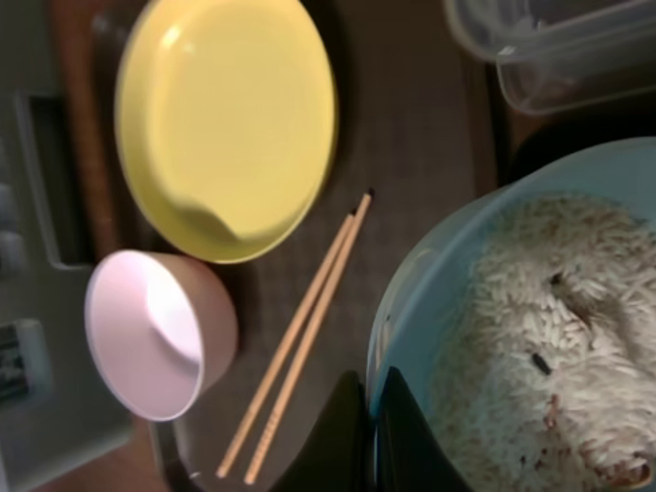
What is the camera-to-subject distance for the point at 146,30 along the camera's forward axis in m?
0.314

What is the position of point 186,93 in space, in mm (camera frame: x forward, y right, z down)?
(323, -100, -109)

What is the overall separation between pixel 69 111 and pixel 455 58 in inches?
13.65

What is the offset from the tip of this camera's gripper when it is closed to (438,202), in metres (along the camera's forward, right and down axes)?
(0.146, 0.054, -0.058)

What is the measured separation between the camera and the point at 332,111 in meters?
0.251

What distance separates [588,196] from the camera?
111 mm

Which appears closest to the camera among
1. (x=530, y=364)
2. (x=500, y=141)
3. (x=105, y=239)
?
(x=530, y=364)

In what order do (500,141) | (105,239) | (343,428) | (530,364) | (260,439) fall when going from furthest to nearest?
(105,239)
(260,439)
(500,141)
(530,364)
(343,428)

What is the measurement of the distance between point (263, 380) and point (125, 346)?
4.51 inches

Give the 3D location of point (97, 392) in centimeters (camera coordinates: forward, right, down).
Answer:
(39.9, -19.9, 12.8)

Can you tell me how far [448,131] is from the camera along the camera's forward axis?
0.761 feet

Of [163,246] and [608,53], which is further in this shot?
[163,246]

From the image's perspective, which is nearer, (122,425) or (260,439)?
(260,439)

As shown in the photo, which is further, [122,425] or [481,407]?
[122,425]

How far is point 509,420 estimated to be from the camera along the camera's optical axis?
122 mm

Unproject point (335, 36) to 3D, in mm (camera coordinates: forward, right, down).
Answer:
(260, 5, -123)

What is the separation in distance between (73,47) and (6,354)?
25.6 centimetres

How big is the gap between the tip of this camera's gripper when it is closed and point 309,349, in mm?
207

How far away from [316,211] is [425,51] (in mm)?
113

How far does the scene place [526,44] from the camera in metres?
0.201

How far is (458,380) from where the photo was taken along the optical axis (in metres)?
0.118

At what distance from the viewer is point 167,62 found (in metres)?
0.323

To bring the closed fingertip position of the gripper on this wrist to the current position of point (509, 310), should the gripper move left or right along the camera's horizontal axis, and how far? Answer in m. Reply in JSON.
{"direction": "right", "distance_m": 0.043}

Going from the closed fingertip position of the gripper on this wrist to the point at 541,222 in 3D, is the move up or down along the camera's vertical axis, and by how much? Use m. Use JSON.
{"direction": "up", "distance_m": 0.041}

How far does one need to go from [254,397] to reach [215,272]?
3.77 inches

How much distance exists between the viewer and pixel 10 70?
378 mm

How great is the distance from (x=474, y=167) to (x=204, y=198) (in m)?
0.194
